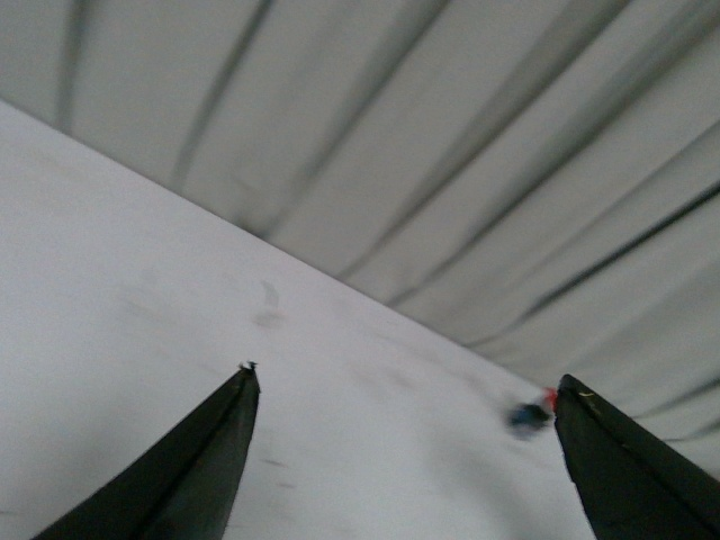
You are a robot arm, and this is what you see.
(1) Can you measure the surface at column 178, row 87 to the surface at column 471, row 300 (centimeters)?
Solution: 42 cm
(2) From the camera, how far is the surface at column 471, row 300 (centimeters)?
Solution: 59 cm
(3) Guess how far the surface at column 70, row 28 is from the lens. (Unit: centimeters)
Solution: 40 cm
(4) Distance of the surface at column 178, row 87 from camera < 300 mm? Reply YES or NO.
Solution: NO
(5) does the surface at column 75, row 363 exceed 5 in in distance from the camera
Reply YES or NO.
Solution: YES
